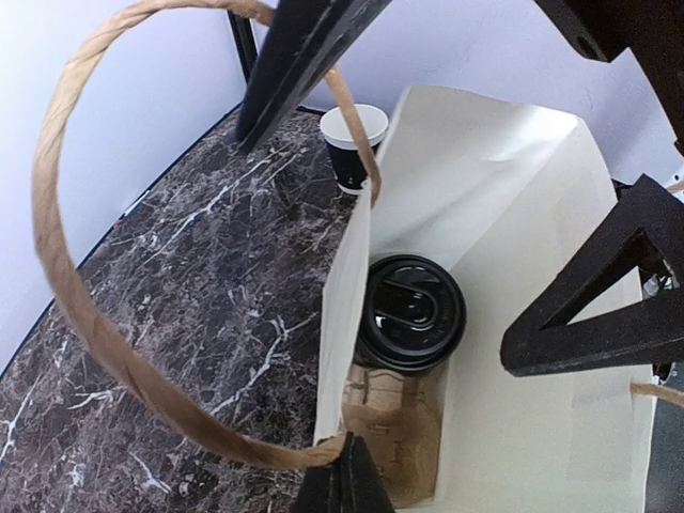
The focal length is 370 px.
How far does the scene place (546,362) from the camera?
86 mm

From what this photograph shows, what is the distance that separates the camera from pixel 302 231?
50.0 cm

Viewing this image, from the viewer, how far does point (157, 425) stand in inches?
14.19

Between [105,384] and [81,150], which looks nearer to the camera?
[105,384]

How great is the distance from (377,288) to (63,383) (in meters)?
0.453

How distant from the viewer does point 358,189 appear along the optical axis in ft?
1.694

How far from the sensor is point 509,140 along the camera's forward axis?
19.5 cm

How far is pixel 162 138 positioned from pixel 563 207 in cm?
65.6

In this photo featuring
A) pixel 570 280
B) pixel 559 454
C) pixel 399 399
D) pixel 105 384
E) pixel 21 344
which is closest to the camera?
pixel 570 280

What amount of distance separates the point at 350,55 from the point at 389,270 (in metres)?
0.506

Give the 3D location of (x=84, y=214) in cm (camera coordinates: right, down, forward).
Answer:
(-41.9, -7.4, 52.0)

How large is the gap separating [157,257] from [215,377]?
8.55 inches

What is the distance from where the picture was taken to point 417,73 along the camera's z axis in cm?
57.1

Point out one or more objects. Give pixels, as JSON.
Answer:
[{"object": "twine handle", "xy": [63, 267]}]

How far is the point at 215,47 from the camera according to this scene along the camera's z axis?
0.629 m

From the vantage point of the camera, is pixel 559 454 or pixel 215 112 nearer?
pixel 559 454

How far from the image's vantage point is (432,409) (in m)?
0.301

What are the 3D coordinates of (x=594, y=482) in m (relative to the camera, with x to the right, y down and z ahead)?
(0.119, 0.102, 0.115)
